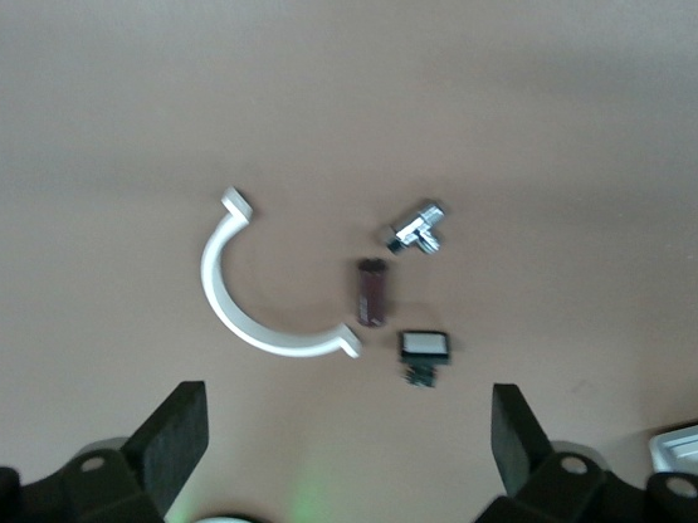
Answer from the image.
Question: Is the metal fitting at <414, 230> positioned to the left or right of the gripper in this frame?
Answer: Easy: right.

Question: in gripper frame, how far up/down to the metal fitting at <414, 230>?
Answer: The gripper should go 3.5 centimetres up.

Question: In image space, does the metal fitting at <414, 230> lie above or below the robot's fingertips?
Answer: The metal fitting at <414, 230> appears above the robot's fingertips in the photo.

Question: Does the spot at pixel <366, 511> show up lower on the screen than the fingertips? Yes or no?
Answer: Yes.

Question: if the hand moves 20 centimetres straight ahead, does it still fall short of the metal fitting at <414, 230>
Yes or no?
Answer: yes

